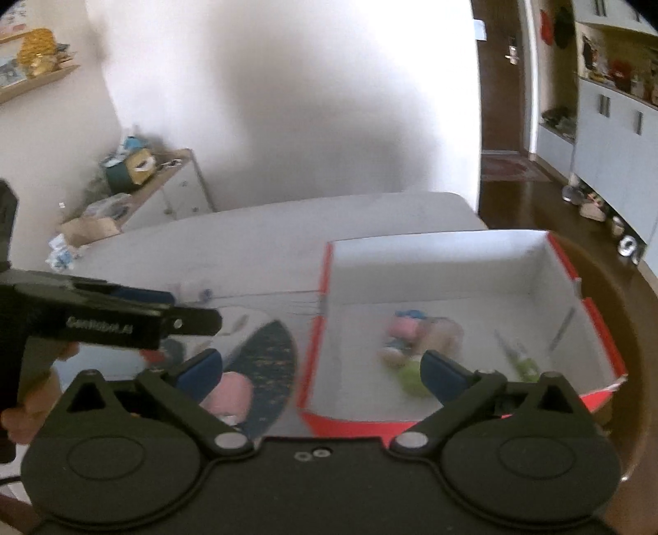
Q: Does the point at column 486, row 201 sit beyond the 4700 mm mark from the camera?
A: no
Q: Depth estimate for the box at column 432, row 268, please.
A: roughly 348 mm
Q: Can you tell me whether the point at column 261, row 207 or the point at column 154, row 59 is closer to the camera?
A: the point at column 261, row 207
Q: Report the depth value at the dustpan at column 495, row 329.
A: not visible
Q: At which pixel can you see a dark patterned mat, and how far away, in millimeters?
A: column 267, row 362, 361 mm
